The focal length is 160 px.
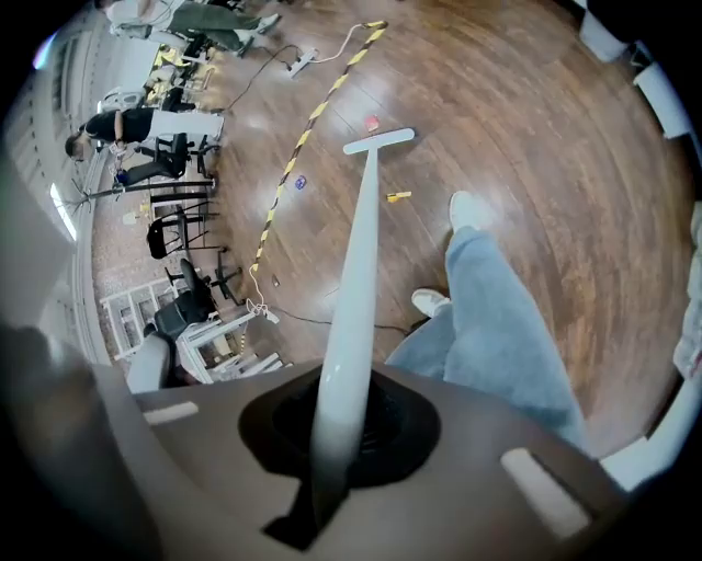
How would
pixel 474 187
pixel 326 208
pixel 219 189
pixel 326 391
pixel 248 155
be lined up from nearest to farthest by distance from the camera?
pixel 326 391 < pixel 474 187 < pixel 326 208 < pixel 248 155 < pixel 219 189

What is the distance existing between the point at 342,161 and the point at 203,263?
9.911 feet

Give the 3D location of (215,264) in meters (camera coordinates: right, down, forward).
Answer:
(-1.846, -0.164, 1.965)

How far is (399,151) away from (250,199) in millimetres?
1136

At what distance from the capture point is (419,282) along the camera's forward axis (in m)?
0.672

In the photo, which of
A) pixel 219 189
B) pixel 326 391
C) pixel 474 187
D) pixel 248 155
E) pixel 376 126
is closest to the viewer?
pixel 326 391

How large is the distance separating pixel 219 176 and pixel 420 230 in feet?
6.605

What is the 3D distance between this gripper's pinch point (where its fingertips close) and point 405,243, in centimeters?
63.3

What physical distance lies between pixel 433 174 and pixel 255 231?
4.136 ft

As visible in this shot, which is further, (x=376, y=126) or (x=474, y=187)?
(x=376, y=126)

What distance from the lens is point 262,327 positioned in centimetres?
162.5

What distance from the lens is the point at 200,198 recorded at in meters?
1.677

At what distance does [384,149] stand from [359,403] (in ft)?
2.587

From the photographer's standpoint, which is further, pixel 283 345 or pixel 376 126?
pixel 283 345

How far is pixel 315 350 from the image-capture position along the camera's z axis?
4.018 feet

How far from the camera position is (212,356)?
2.624 m

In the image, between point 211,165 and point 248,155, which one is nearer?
point 248,155

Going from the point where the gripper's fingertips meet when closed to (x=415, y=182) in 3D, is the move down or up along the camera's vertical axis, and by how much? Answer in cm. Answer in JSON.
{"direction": "up", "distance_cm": 41.6}

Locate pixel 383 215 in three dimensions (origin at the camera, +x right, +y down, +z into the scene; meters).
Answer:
(0.152, -0.259, 0.671)

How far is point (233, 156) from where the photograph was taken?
3.727 ft

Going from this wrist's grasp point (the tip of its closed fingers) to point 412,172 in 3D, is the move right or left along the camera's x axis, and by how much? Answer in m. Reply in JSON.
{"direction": "right", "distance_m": 0.260}

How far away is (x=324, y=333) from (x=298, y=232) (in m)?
0.686

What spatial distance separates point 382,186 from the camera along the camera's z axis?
24.98 inches

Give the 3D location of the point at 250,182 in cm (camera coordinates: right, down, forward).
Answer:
(-75.2, -73.2, 108.3)

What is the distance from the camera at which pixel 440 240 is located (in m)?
0.582

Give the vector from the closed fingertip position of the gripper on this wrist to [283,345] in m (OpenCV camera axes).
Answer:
(-0.617, 0.626, 1.387)

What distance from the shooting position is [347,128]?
618mm
